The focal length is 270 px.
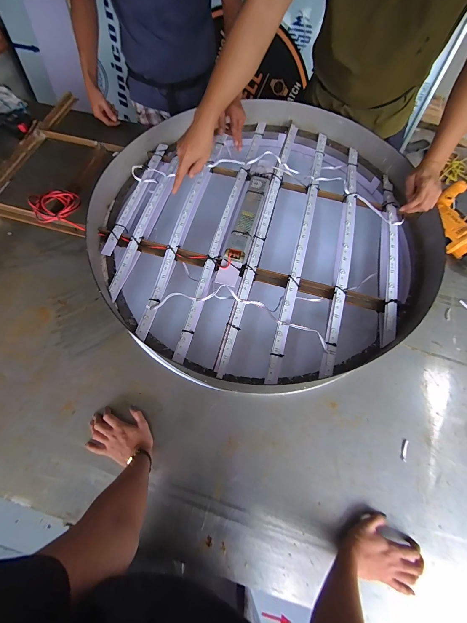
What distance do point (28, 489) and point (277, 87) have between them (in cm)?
196.2

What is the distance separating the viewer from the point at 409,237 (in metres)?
0.792

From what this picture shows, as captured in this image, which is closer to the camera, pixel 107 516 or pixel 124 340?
pixel 107 516

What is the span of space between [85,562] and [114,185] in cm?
82.6

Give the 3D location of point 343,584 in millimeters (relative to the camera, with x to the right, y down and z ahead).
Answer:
(175, 432, 426)

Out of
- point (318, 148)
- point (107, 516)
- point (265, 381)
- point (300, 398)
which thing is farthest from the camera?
point (318, 148)

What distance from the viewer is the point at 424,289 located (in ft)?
2.217

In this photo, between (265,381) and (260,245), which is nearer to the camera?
(265,381)

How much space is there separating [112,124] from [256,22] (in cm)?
66.8

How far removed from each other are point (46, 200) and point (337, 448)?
0.985 m

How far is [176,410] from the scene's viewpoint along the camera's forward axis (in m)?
0.654

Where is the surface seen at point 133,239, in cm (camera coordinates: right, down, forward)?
(-26.1, -18.8, 70.1)

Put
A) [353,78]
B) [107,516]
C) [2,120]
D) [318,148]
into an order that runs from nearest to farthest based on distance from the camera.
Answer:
[107,516]
[353,78]
[318,148]
[2,120]

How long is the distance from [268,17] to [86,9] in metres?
0.697

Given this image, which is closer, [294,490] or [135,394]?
[294,490]

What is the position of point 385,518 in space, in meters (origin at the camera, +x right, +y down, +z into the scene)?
(0.315, 0.428, 0.557)

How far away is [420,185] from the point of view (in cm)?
68.4

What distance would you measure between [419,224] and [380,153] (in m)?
0.274

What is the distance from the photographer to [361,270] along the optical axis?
82.2cm

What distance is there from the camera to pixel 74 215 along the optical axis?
0.844 m

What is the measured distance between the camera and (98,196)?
2.385 ft

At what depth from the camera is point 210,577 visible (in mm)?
525

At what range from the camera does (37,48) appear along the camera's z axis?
5.739 ft
